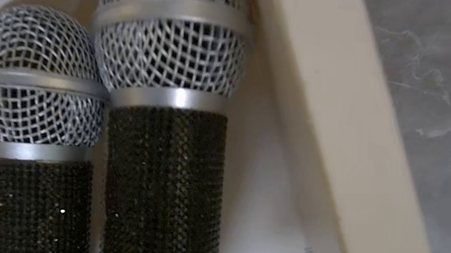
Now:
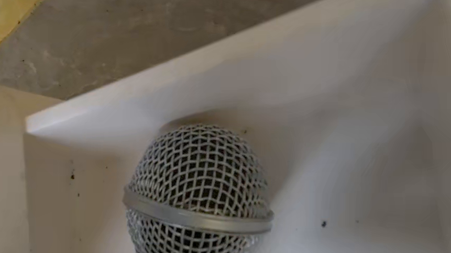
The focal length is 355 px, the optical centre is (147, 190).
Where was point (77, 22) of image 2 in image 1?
out of view
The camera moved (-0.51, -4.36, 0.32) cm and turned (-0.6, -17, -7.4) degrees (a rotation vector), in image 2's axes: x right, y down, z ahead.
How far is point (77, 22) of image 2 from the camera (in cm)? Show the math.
Match in image 1: out of view, so can't triangulate
Depth by eye ≈ 45.0 cm
